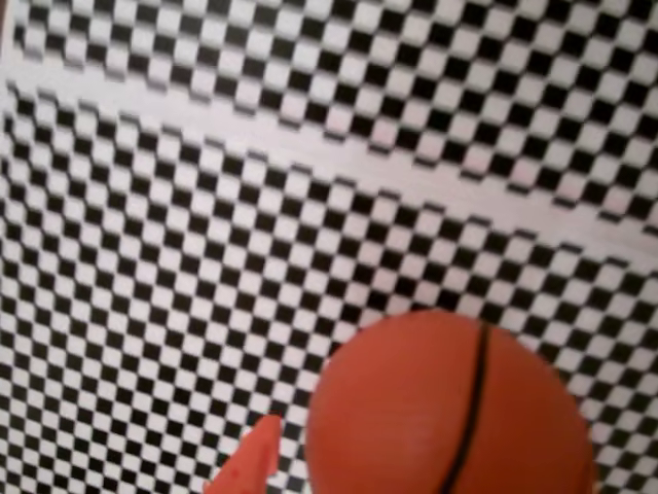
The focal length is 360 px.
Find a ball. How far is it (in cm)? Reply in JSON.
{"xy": [446, 412], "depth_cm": 6.2}
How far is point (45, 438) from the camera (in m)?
0.13
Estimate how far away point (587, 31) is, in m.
0.09
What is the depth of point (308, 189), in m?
0.10
